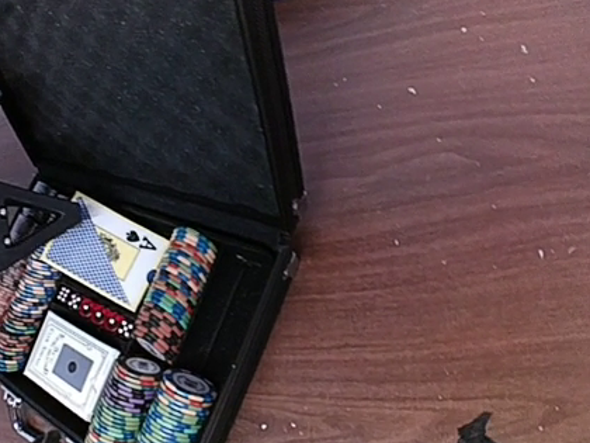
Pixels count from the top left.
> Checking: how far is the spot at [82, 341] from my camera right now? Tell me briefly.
Close to 35.2 cm.
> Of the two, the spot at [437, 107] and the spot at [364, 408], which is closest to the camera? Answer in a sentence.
The spot at [364, 408] sits closer.
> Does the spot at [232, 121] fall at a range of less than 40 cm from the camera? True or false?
true
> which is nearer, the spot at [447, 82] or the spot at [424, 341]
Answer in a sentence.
The spot at [424, 341] is closer.
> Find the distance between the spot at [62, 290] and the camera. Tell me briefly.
Approximately 38.8 cm.
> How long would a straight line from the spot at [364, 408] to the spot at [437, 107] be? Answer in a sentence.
They're about 24.0 cm apart.
